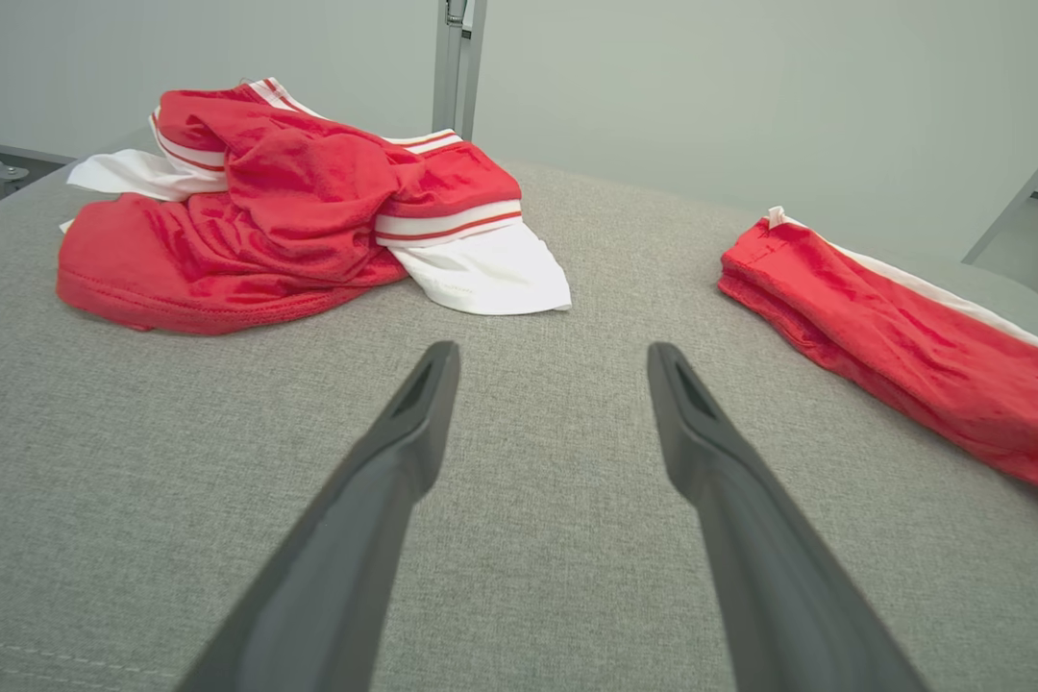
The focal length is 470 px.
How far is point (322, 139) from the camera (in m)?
0.254
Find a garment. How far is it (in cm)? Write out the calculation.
Location: (249, 229)
Edges: (77, 217), (518, 188)
Apparent span = sqrt((518 - 77)^2 + (217 - 188)^2) = 442 px
Actual span ≈ 23.6 cm
Depth = focal length * actual span / apparent span = 470 * 23.6 / 442 = 25.1 cm
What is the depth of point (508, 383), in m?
0.234
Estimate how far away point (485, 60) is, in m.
0.667
